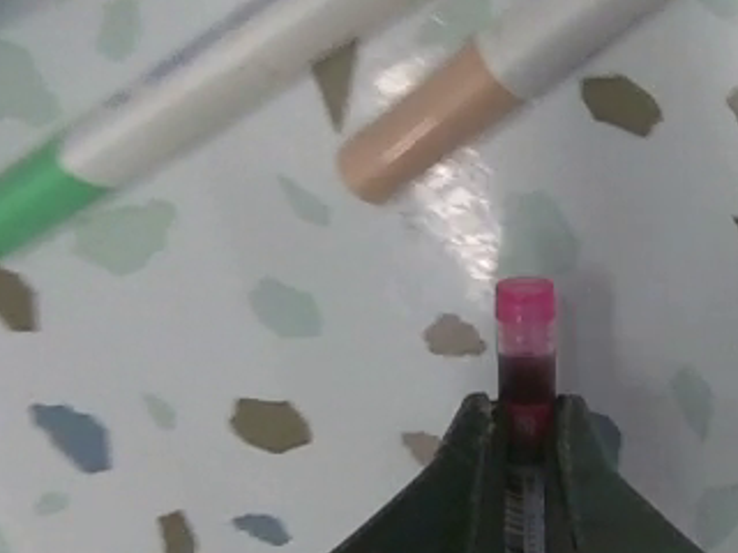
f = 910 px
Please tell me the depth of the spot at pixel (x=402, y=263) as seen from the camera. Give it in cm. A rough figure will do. about 16 centimeters
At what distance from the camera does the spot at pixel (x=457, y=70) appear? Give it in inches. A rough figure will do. about 6 inches
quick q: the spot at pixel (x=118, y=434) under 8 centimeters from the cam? nope
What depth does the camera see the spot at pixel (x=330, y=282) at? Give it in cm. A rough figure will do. about 17 centimeters
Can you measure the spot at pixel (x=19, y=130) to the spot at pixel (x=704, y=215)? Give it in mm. about 122 millimeters
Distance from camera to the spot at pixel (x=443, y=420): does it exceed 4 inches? yep
